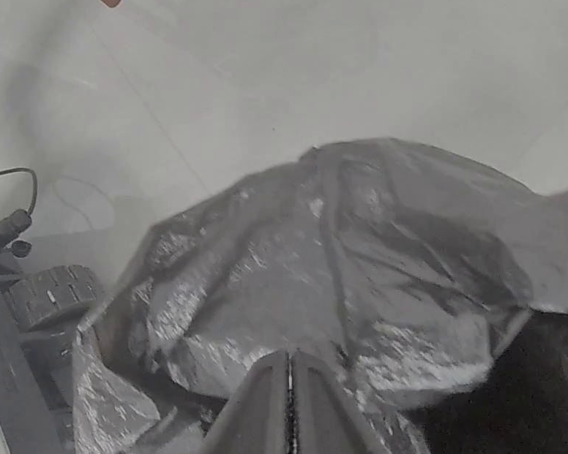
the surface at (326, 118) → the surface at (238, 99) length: 10.1cm
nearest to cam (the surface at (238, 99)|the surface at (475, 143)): the surface at (475, 143)
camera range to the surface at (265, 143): 37.1cm
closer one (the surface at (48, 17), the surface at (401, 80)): the surface at (401, 80)
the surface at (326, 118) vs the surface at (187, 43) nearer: the surface at (326, 118)
